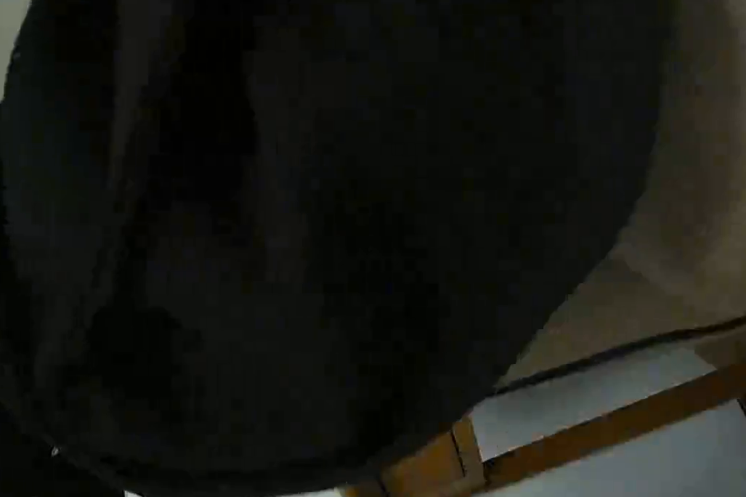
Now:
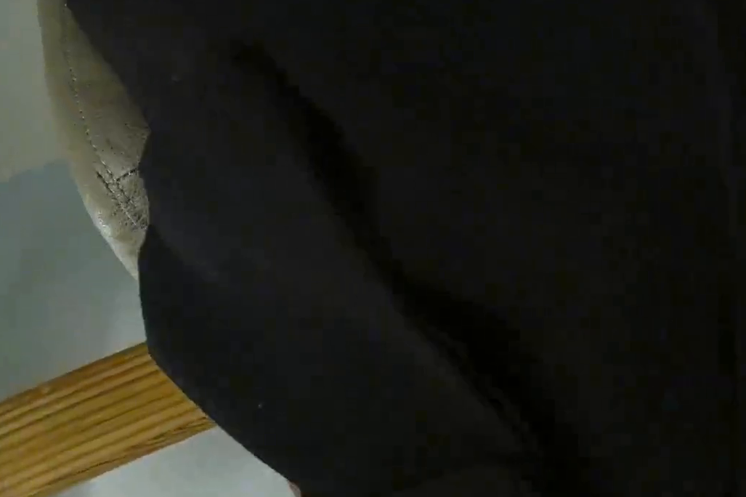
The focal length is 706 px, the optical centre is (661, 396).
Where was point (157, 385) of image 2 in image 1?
hidden
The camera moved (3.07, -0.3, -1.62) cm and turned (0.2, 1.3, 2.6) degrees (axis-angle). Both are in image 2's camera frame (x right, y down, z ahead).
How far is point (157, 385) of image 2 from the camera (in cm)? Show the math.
In image 1: hidden, so can't triangulate
Estimated depth ≈ 71.3 cm
